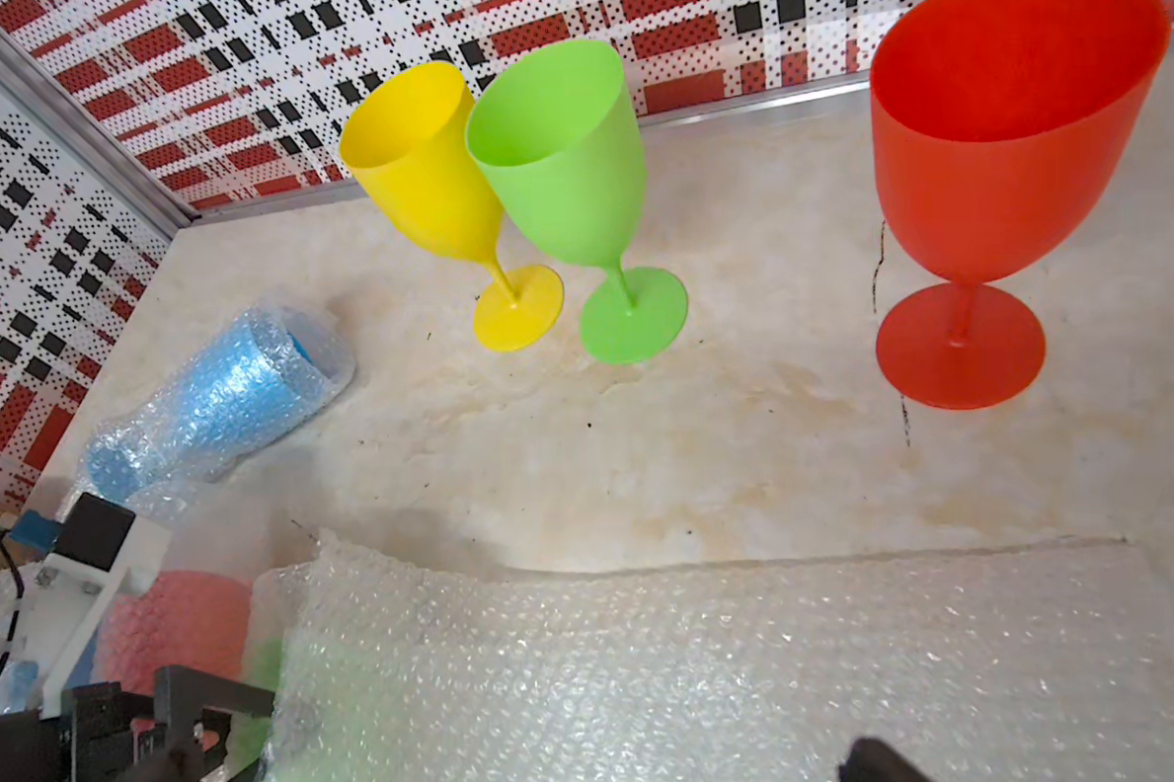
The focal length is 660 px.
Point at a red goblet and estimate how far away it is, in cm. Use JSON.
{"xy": [1010, 75], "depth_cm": 25.1}
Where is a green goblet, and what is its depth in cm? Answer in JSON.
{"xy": [563, 153], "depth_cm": 30.6}
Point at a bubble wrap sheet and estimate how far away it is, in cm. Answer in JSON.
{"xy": [267, 375], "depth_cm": 48.4}
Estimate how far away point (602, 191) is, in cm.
33.0
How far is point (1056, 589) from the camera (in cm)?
28.7
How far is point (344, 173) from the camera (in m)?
0.74
